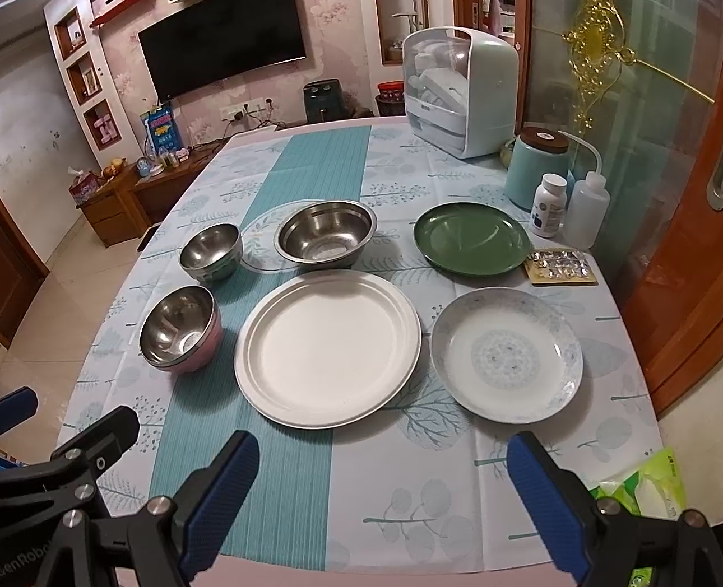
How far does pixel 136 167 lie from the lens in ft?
6.790

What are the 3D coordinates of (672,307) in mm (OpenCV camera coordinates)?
(376, 1, 290)

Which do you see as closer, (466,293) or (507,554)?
(507,554)

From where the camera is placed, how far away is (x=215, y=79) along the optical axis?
1.812 m

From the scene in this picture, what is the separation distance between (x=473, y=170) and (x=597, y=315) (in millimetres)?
411

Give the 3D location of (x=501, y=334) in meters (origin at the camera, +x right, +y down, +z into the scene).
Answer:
(0.170, 0.047, 0.392)

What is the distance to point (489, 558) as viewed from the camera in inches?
8.97

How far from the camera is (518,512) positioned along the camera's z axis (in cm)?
25.3

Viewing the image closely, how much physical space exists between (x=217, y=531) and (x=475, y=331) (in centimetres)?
37.6

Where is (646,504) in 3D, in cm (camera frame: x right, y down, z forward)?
(25.3, 17.7, 17.9)

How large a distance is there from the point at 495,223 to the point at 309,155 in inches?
19.87

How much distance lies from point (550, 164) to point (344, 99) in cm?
188.1

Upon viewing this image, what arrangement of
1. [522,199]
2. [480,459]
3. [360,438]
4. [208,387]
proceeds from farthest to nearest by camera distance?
[522,199]
[208,387]
[360,438]
[480,459]

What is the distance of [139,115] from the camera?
1943 mm

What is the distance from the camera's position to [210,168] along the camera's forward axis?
0.889 m

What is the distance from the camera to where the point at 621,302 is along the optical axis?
1.421 feet

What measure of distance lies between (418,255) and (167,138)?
244.3cm

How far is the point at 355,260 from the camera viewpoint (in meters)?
0.505

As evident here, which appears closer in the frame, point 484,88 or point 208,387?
point 208,387

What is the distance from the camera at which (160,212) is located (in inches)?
88.09

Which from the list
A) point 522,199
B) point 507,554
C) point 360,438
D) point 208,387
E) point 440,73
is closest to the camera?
point 507,554

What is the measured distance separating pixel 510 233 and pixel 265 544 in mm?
534

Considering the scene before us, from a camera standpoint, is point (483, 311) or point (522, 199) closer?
point (483, 311)
